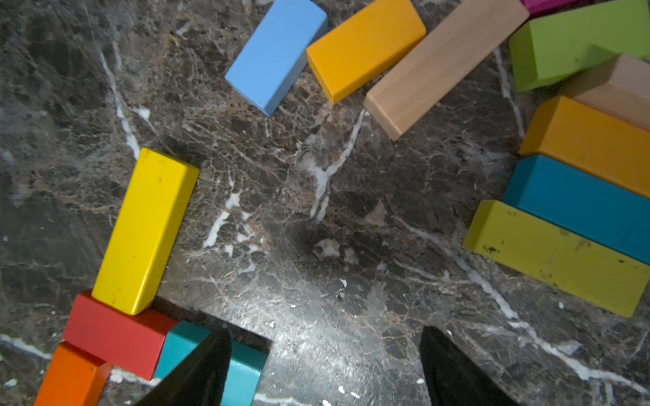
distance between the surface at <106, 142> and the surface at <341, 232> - 16.3 centimeters
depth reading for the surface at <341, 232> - 14.3 centimeters
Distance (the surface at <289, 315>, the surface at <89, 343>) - 12.1 centimeters
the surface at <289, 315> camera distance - 14.6 centimeters
